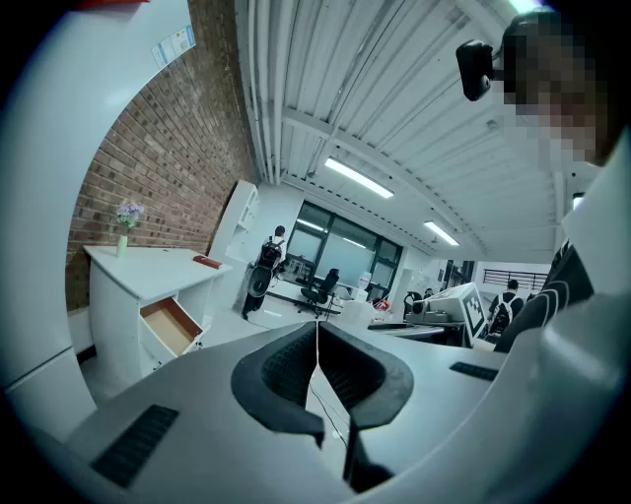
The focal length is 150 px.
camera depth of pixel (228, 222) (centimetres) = 212
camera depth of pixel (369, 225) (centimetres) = 426
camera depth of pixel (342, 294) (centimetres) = 353
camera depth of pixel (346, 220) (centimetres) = 429
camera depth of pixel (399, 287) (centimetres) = 431
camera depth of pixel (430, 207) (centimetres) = 265
